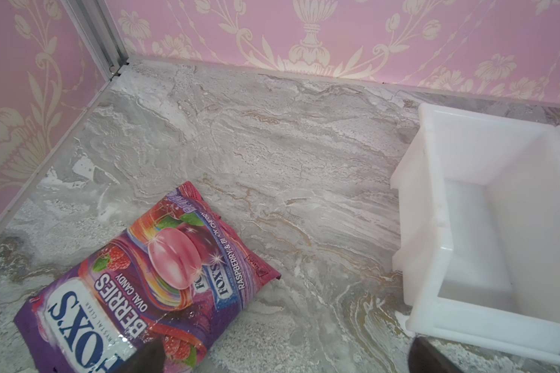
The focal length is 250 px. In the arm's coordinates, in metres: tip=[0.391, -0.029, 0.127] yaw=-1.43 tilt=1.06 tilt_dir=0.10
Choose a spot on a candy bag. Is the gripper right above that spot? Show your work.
Candy bag: at (147, 275)
Spot straight below the gripper: (275, 370)
Error right in the image ≈ -0.097 m
Error up in the image ≈ 0.053 m
Image right, in the arm's axes = (cos(yaw), sin(yaw)) = (cos(-1.43), sin(-1.43)) = (0.140, -0.990)
Image up, in the arm's axes = (-sin(yaw), cos(yaw)) = (0.990, 0.140)
Move = error right × image right + error up × image up = -0.097 × (0.140, -0.990) + 0.053 × (0.990, 0.140) = (0.039, 0.103) m
New position = tip + move = (0.391, -0.029) + (0.039, 0.103) = (0.430, 0.074) m
Distance to move = √(0.039² + 0.103²) = 0.110 m
Lined up (within 0.02 m)? 0.110 ≥ 0.02, so no
